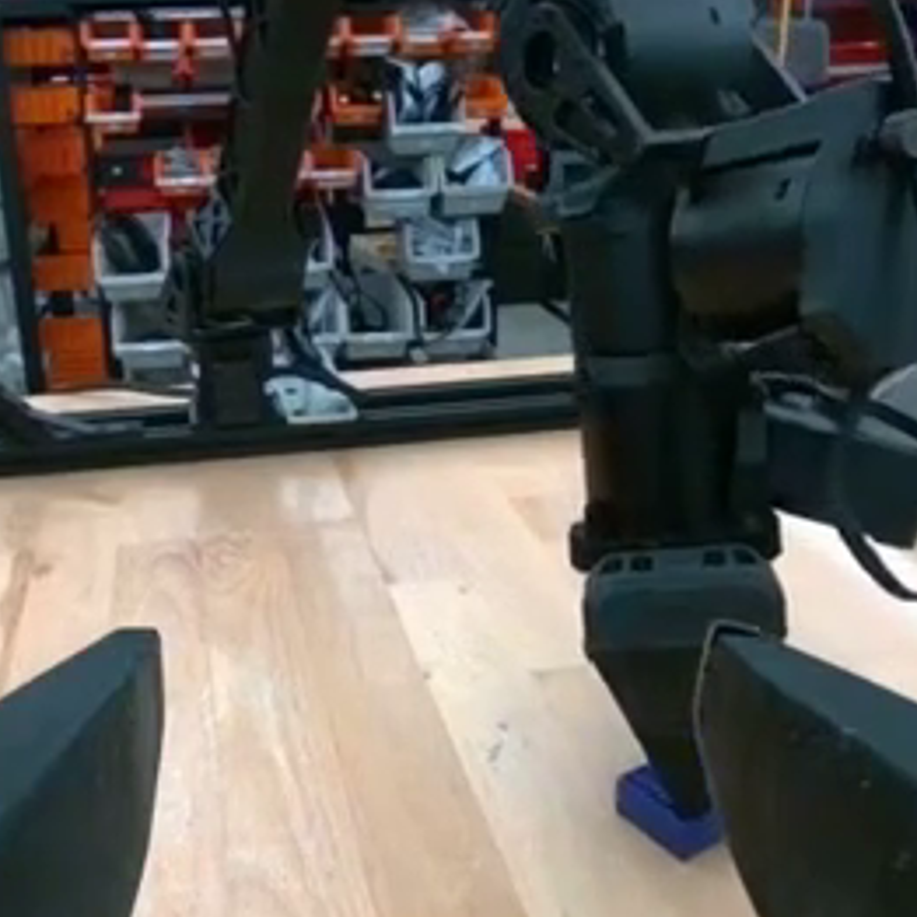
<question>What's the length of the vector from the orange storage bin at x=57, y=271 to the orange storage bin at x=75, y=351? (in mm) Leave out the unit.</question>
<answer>192</answer>
